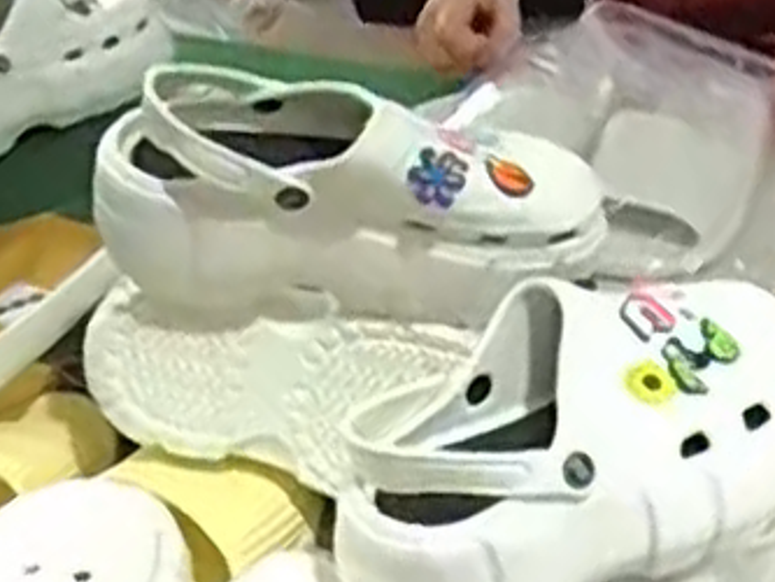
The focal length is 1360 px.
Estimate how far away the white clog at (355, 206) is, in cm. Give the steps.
Opposite edges: (94, 176), (606, 238)
Physical size ≈ 25.6 cm
Apparent size = sqrt((606 - 94)^2 + (238 - 176)^2) = 516 px
Distance from the camera = focal length * physical size / apparent size = 1360 * 25.6 / 516 = 67.5 cm
